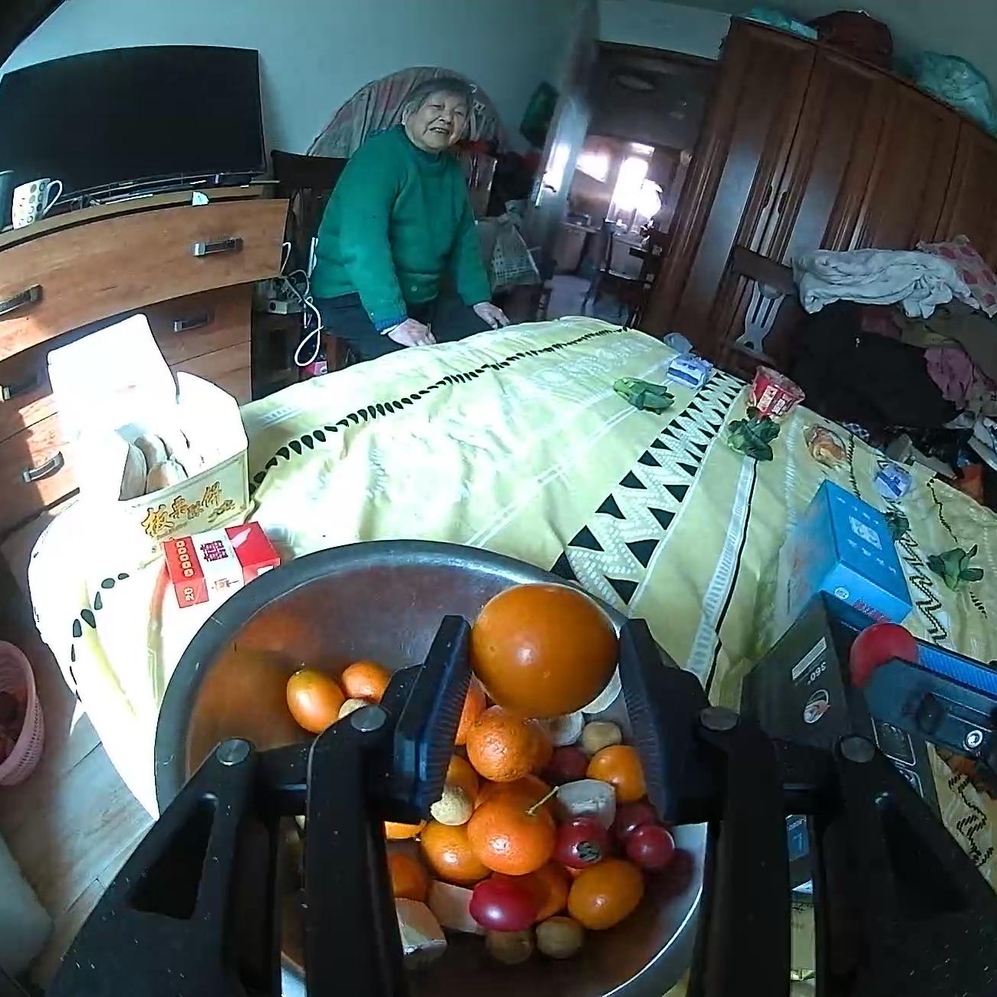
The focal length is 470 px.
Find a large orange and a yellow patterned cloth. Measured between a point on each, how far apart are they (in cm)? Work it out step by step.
Large orange: at (544, 648), depth ≈ 10.2 cm
Yellow patterned cloth: at (475, 444), depth ≈ 56.8 cm
Gap in the image plane ≈ 14.4 cm
Depth gap = 56.8 - 10.2 = 46.6 cm
Straight-line distance = √(gap in the image plane² + depth gap²) = √(14.4² + 46.6²) = 48.8 cm
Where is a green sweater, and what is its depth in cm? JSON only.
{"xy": [398, 221], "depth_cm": 97.4}
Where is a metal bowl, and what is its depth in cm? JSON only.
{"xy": [191, 689], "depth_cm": 15.6}
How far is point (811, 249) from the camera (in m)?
1.60
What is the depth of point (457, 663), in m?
0.10
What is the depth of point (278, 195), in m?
1.01
